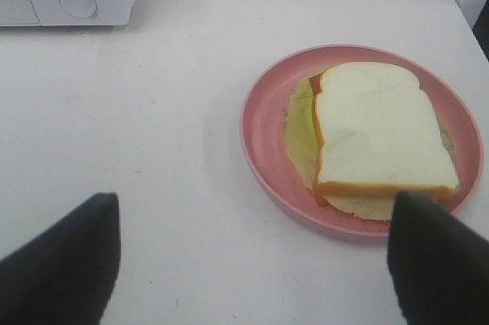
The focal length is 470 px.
Question: How far the fingers are from the button at 80,5? Tell me briefly.
Answer: Estimated at 42.9 cm.

Question: How far forward until the jaws are level with the pink plate at 266,103? Tell me briefly.
Answer: The pink plate at 266,103: 31.9 cm.

Question: Is the pink plate at 266,103 left or right of the gripper, and by how much? Tell me briefly.
Answer: Approximately 1.6 cm to the right.

